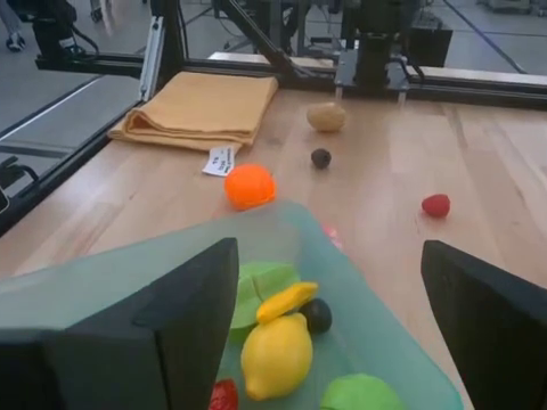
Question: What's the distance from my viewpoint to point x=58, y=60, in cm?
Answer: 71.8 cm

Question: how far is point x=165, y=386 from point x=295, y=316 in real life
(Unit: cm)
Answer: 18.8 cm

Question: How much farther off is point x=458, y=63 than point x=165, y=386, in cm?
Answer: 314.7 cm

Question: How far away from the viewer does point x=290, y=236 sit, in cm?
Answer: 30.2 cm

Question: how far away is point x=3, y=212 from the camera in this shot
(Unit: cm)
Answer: 36.5 cm

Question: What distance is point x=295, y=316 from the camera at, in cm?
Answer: 24.6 cm

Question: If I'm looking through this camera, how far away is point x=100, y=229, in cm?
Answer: 36.3 cm

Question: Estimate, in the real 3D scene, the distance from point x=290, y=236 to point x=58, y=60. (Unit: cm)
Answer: 66.8 cm

